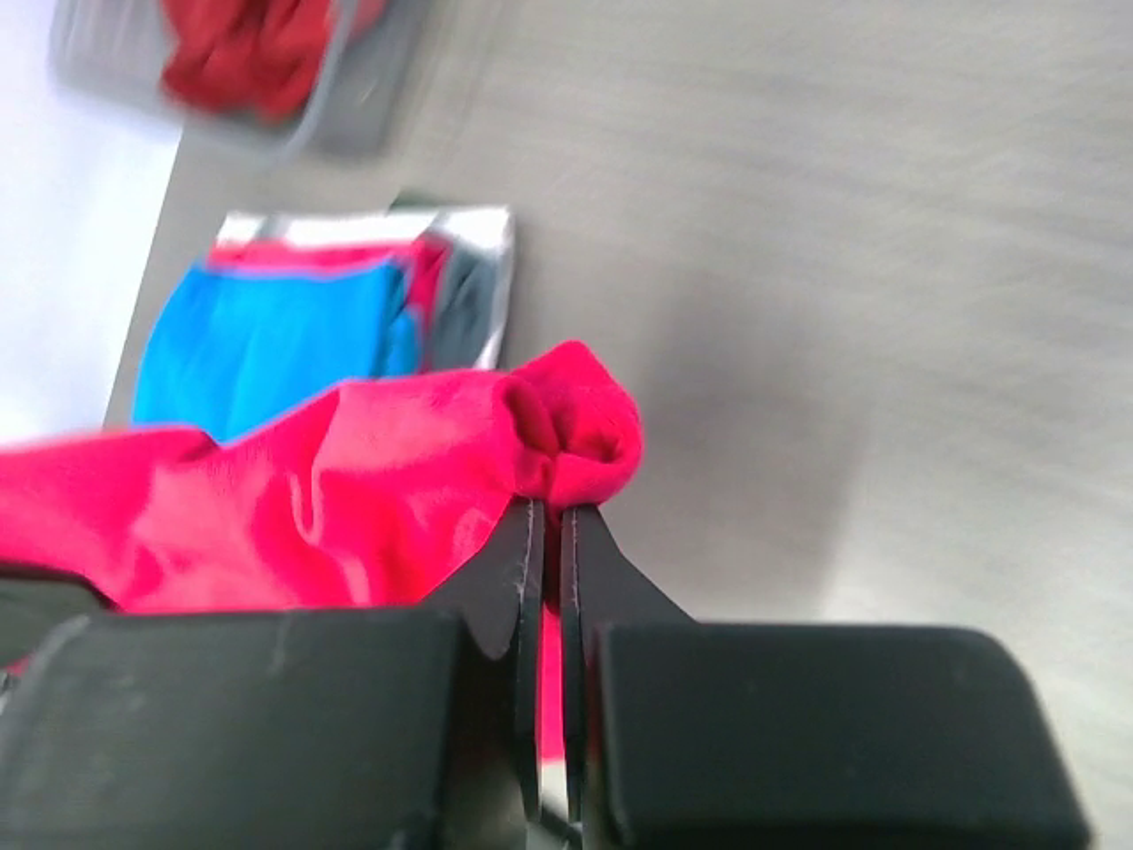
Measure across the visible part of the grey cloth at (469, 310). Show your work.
Real size ≈ 3.3 cm
Endpoints: (436, 305), (490, 314)
Apparent size = √((490 - 436)² + (314 - 305)²) = 55 px
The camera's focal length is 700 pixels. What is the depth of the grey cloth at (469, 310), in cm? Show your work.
Distance = focal length × real size / apparent size = 700 × 3.3 / 55 = 42.0 cm
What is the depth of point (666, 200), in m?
0.39
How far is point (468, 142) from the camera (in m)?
0.45
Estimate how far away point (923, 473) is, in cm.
33.2
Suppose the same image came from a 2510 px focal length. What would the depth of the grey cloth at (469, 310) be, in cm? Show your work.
Distance = focal length × real size / apparent size = 2510 × 3.3 / 55 = 150.6 cm
